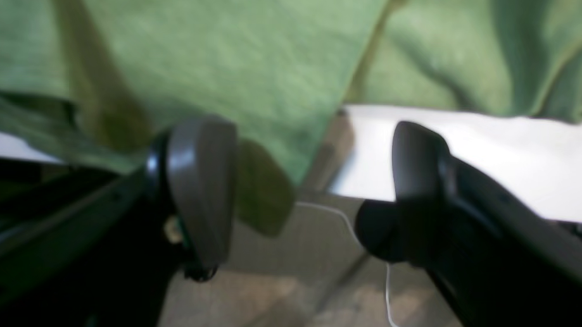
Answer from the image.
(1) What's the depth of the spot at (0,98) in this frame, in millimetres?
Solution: Close to 119 mm.
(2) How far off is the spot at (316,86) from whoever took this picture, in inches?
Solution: 4.5 in, roughly.
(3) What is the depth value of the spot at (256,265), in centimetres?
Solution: About 91.5 cm.
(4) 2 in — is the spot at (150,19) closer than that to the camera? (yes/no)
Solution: No.
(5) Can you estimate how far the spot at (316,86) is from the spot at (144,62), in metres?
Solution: Approximately 0.058 m.
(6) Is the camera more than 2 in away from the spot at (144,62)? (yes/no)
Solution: Yes.
